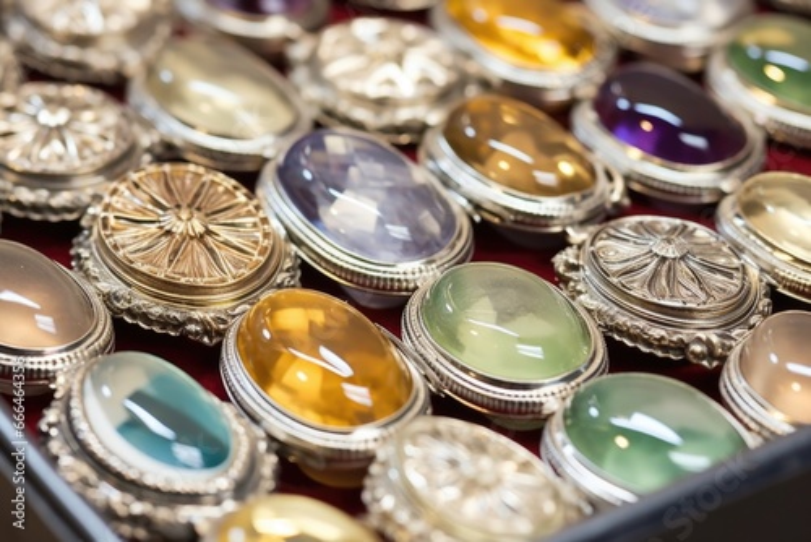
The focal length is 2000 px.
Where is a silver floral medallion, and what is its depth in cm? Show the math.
Location: (182, 250)
Endpoints: (78, 236), (297, 268)
Apparent span = sqrt((297 - 78)^2 + (268 - 236)^2) = 221 px
True span: about 2.6 cm
Depth = focal length * true span / apparent span = 2000 * 2.6 / 221 = 23.5 cm
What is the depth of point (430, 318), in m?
0.228
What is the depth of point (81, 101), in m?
0.255
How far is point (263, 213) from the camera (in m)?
0.242
